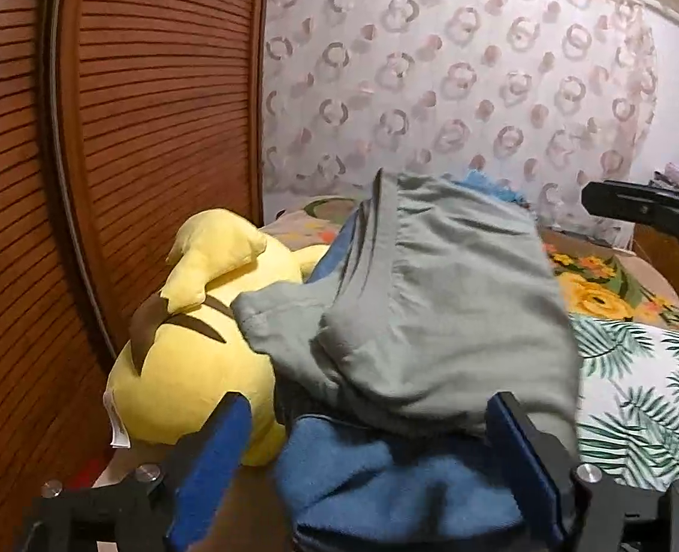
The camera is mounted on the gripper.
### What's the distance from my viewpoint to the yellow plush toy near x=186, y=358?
352 mm

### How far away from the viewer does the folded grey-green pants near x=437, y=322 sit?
165 mm

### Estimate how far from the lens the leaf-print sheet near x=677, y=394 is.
235 mm

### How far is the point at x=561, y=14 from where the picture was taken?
1286 mm

